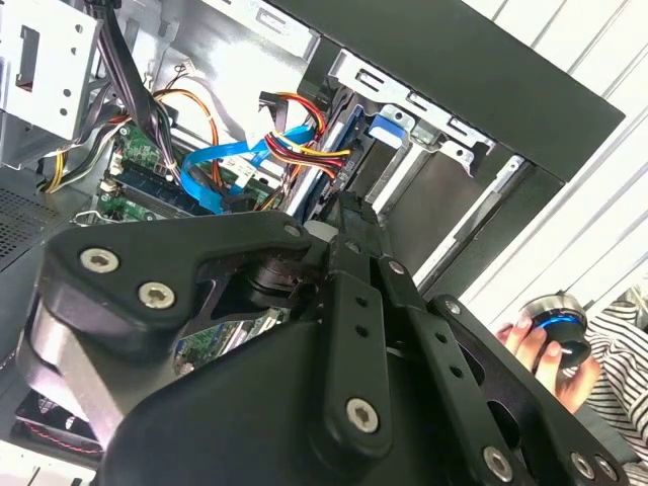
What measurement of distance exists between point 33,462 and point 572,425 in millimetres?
419

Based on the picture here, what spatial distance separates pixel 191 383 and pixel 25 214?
359mm

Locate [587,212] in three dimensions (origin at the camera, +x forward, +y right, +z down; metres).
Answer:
(0.386, 0.258, -0.028)

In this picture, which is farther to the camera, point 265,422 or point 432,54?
point 432,54

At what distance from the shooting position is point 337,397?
0.205 feet

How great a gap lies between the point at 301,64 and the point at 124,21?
5.14 inches

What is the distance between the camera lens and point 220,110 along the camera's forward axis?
0.346 metres

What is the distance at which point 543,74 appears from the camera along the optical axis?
0.535 ft

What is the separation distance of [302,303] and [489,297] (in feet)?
1.263

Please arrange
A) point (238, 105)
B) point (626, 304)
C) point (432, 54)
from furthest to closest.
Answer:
point (626, 304)
point (238, 105)
point (432, 54)

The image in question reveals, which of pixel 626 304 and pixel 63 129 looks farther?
pixel 626 304

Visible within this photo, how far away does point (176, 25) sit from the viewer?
26.3 cm

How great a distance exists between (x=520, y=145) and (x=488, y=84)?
1.26 inches

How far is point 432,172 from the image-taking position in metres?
0.325

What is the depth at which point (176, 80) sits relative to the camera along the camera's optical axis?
330 millimetres

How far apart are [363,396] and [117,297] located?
4.3 cm

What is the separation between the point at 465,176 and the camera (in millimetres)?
259

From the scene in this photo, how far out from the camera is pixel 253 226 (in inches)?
4.18

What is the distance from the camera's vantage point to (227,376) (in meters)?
0.066

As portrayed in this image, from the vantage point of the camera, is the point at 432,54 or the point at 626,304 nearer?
the point at 432,54

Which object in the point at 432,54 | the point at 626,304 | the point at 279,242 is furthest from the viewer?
the point at 626,304

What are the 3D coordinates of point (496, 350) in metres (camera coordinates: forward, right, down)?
(0.105, 0.046, 0.029)

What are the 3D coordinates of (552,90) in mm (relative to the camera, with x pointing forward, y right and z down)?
(166, 96, -63)
